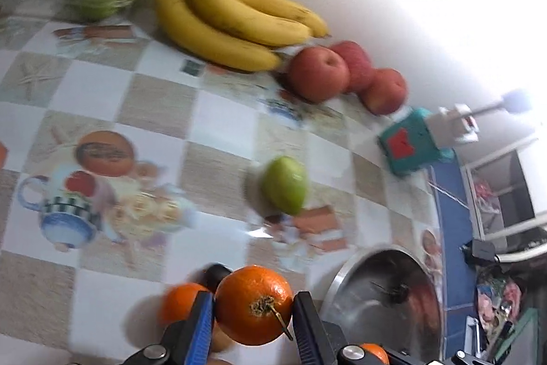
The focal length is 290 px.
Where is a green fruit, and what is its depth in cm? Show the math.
Location: (284, 183)
Opposite edges: (275, 206), (298, 161)
Size in the image = sqrt((298 - 275)^2 + (206 - 161)^2) = 51 px
Physical size: about 4.5 cm
Distance = focal length * physical size / size in the image = 290 * 4.5 / 51 = 25.6 cm
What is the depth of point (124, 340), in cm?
18.0
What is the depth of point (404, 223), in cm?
36.1
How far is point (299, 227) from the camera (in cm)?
27.5
